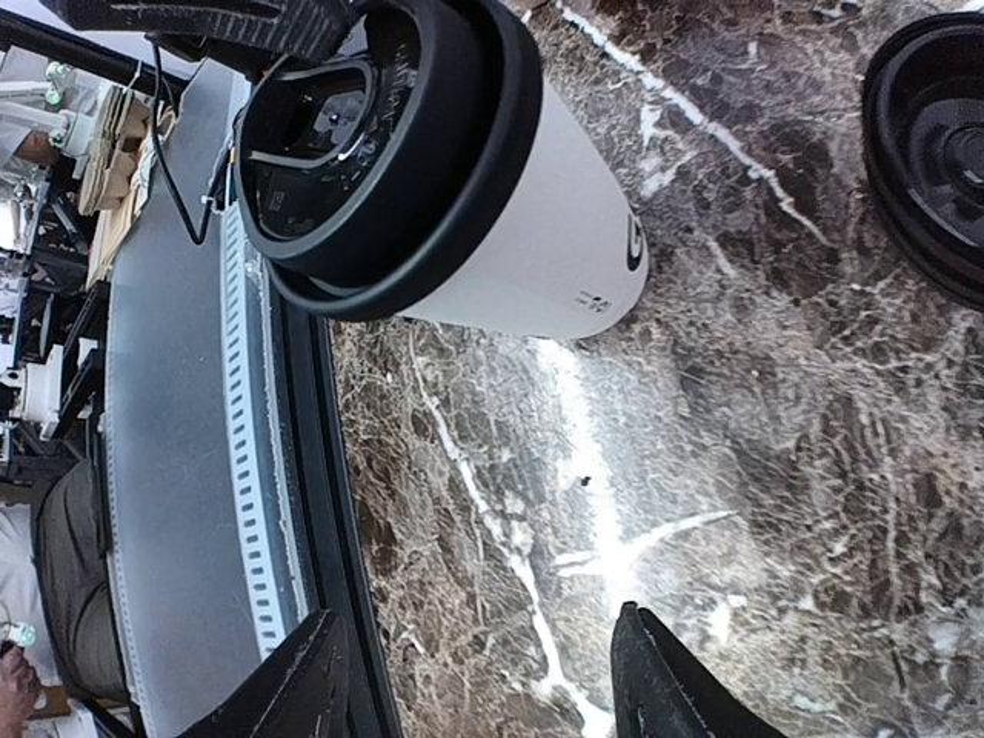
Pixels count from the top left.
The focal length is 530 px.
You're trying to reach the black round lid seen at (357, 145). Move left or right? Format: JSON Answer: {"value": "left"}
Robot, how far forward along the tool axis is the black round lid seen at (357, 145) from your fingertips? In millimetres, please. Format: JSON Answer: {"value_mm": 47}
